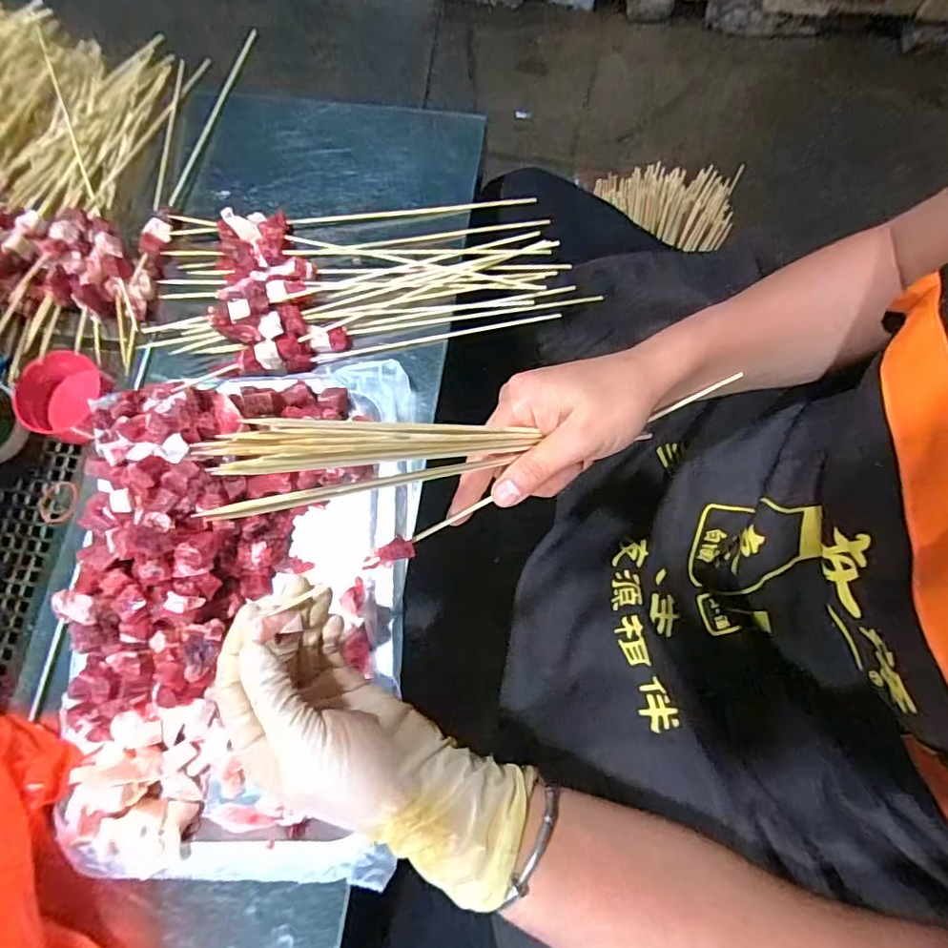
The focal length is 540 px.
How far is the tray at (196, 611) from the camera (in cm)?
34.4
